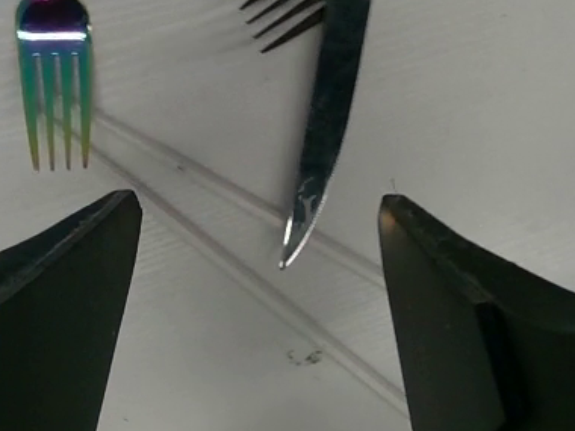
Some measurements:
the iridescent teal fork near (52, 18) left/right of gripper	left
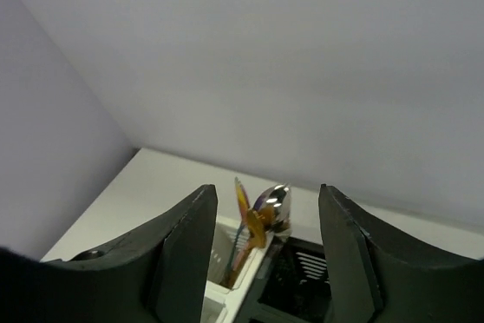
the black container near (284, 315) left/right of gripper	right
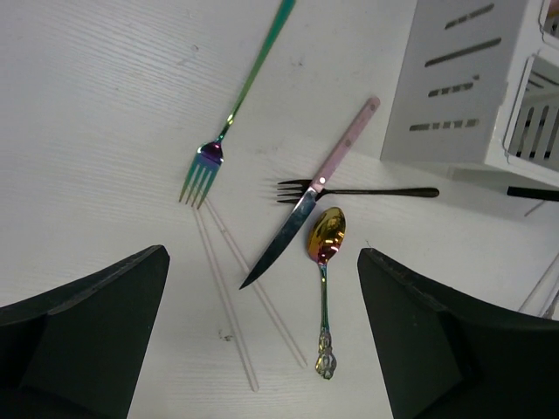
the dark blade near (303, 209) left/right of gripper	right
